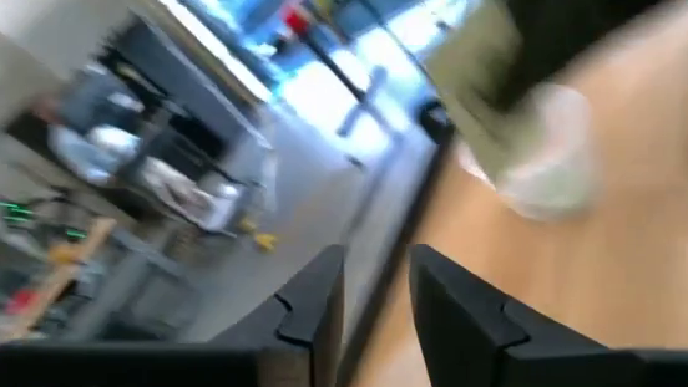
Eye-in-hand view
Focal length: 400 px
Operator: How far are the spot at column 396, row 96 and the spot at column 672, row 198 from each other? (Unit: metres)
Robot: approximately 2.677m
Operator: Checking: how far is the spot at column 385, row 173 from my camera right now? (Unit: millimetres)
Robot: approximately 2331mm
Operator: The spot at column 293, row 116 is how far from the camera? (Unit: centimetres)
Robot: approximately 425.1cm
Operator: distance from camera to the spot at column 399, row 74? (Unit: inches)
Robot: approximately 122.3in
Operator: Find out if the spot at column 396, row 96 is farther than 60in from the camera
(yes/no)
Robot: yes
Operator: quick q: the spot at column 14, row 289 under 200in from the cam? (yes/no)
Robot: yes
